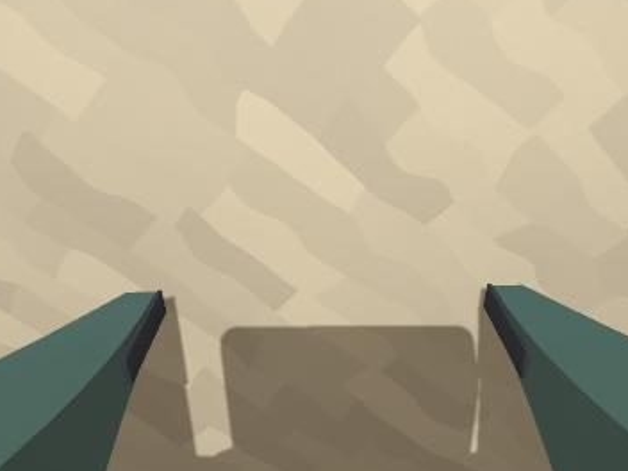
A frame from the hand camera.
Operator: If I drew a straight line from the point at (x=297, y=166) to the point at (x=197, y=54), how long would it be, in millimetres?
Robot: 27 millimetres or so.
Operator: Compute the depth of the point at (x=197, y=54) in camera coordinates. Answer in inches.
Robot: Its depth is about 3.0 inches.
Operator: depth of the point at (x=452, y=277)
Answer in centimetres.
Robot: It's roughly 9.4 centimetres from the lens.
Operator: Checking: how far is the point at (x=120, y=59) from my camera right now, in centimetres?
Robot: I'd say 7.6 centimetres.
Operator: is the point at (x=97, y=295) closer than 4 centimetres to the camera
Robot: no
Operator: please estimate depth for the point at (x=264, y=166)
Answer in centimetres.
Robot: About 8.5 centimetres from the camera.
